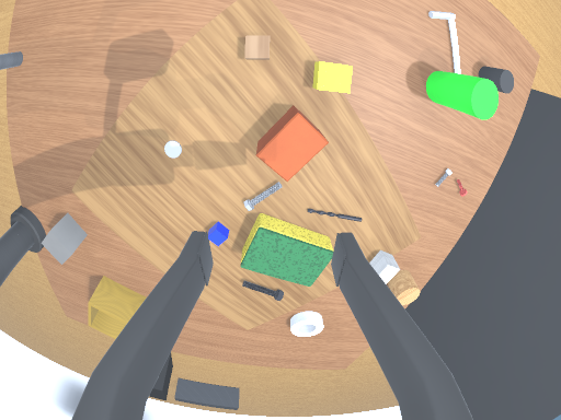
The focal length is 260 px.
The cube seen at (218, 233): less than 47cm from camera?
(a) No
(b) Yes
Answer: b
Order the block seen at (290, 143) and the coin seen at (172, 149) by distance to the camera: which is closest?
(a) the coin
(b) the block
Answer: b
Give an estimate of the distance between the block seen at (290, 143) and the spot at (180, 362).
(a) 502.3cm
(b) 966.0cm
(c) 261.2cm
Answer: c
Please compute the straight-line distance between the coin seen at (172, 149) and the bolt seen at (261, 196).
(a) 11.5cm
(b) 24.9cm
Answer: a
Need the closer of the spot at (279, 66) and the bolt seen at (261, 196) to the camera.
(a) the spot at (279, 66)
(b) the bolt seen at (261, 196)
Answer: a
